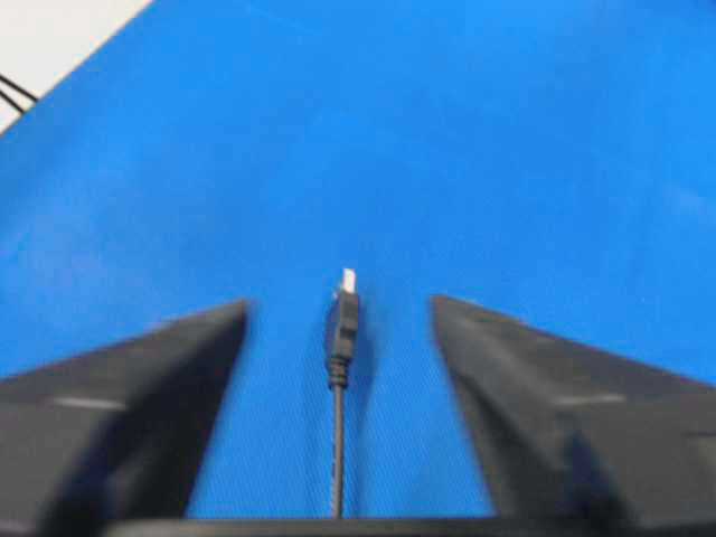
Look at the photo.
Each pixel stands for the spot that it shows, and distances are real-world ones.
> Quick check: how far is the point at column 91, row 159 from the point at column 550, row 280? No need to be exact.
roughly 19 cm
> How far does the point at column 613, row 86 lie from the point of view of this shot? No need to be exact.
roughly 38 cm
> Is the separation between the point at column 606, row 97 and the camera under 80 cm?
yes
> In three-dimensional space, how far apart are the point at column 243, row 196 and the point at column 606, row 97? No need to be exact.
roughly 20 cm
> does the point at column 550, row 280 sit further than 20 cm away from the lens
yes
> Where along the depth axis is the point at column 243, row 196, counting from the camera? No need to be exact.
roughly 30 cm
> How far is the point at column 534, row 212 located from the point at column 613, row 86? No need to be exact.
roughly 11 cm
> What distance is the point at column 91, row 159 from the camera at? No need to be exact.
roughly 30 cm
